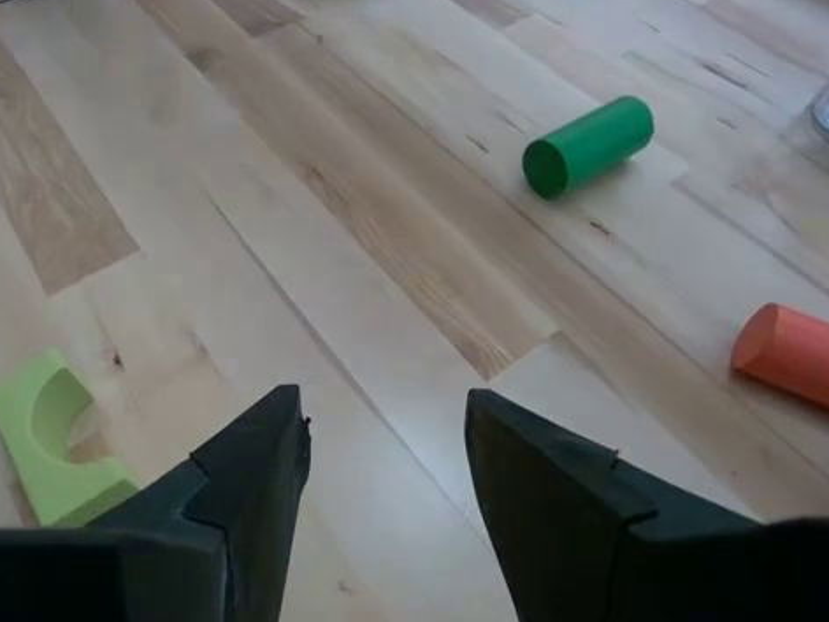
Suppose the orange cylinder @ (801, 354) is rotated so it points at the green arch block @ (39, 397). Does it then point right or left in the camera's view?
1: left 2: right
1: left
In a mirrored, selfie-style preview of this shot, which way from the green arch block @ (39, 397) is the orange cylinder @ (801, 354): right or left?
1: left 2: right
1: left
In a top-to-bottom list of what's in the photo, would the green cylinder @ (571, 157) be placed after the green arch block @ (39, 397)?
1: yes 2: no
2: no
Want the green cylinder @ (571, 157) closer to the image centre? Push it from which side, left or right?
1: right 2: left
1: right
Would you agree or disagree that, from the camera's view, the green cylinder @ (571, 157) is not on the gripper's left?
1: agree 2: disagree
1: agree
